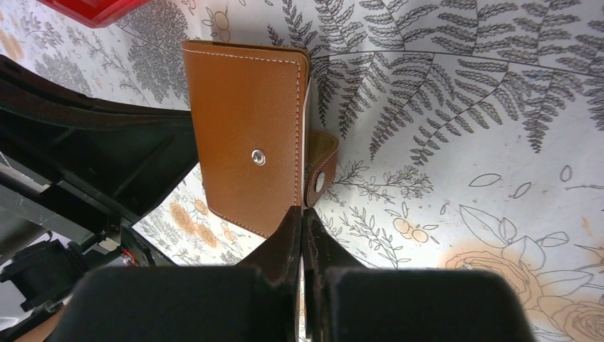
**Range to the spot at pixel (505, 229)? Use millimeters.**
around 132 millimeters

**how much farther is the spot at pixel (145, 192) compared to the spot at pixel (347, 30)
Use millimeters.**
around 58 millimeters

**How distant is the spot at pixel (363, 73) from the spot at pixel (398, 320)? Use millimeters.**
around 124 millimeters

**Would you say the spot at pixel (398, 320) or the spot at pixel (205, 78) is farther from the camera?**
the spot at pixel (205, 78)

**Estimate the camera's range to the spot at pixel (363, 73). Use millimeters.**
around 137 millimeters

